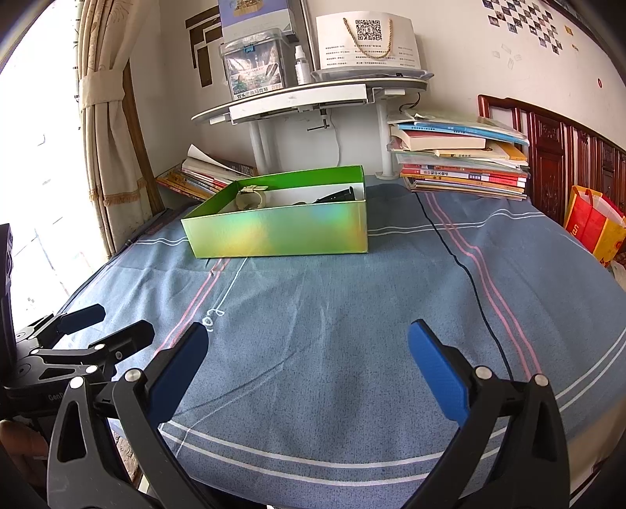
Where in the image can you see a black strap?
(337, 196)

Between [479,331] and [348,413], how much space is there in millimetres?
137

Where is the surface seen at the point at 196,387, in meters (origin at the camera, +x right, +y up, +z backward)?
(-0.099, -0.117, -0.172)

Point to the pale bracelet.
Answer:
[250, 200]

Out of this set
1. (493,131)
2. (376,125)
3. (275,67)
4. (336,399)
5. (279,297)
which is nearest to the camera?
(336,399)

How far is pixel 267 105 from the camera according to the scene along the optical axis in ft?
1.162

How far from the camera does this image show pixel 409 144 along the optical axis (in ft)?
1.267

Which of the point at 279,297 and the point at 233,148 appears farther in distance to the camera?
the point at 233,148

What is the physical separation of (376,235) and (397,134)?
0.286 meters

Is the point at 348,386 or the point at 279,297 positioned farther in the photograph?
the point at 279,297

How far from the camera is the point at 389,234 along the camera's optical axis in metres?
0.341

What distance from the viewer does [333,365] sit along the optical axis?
18.0cm

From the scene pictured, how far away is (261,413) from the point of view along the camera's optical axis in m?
0.150

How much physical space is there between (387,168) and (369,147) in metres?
0.092

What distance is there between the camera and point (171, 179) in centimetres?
59.5

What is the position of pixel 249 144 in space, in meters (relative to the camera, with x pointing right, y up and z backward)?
(-0.182, 0.334, -0.663)

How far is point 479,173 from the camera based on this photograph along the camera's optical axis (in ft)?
1.280

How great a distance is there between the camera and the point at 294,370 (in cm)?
18.1

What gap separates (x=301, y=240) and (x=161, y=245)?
33.0 cm
